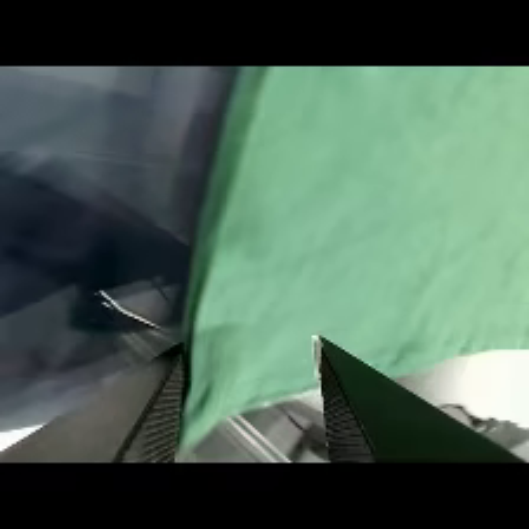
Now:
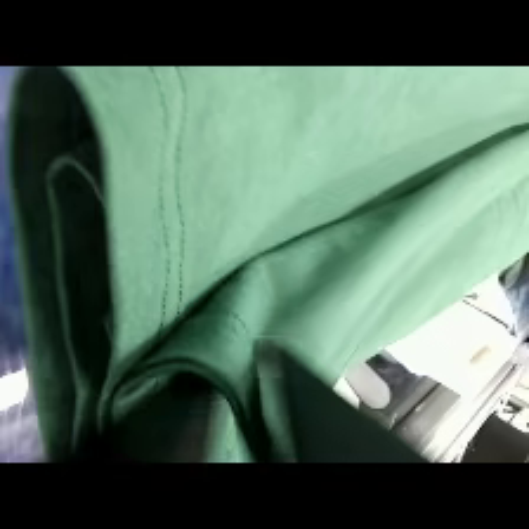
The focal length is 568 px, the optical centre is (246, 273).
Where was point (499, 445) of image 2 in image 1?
out of view
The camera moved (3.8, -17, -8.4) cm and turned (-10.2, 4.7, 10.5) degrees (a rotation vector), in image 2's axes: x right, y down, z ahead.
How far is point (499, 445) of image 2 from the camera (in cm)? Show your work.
In image 1: out of view, so can't triangulate
Estimated depth ≈ 77.1 cm
